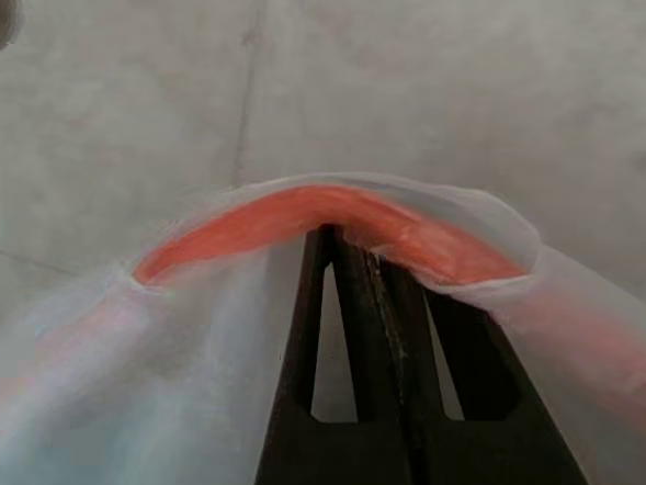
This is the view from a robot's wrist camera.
Looking from the camera, how much further away is the point at (10, 59) than the point at (607, 226)?
around 123 mm

How far off is the point at (10, 59) from the point at (510, 58)?
around 369 mm

the camera and the point at (140, 92) more than 1000 mm apart? (Y/N)
N

distance the point at (632, 105) and the point at (9, 210)
around 456 mm

